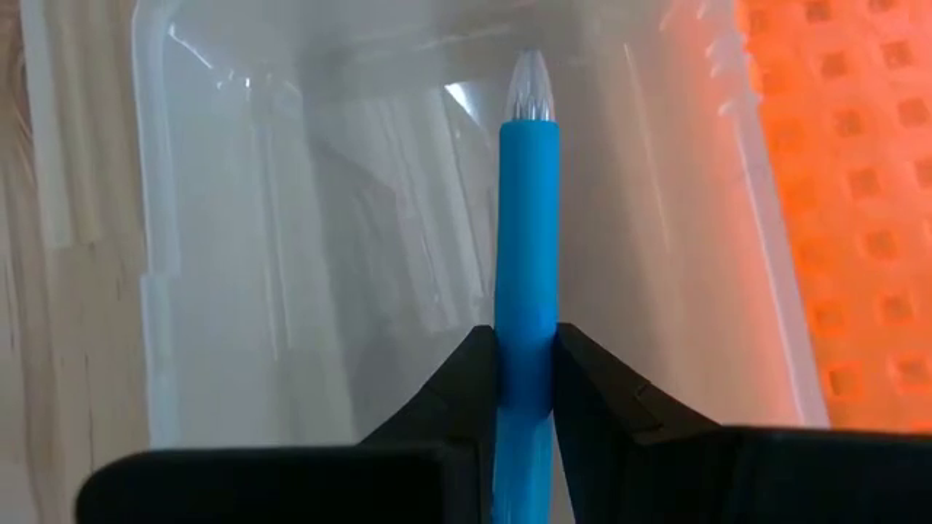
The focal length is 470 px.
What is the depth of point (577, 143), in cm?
13.6
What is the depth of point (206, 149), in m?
0.143
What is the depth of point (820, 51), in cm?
13.1
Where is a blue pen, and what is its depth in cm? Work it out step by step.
Pixel: (529, 136)
Edge pixels: (495, 286), (556, 288)
Span in the image = √((556 − 495)² + (288 − 286)²) = 61 px
Real span ≈ 1.3 cm
Distance from the camera = focal length × real span ÷ span in the image = 470 × 1.3 ÷ 61 = 10.0 cm
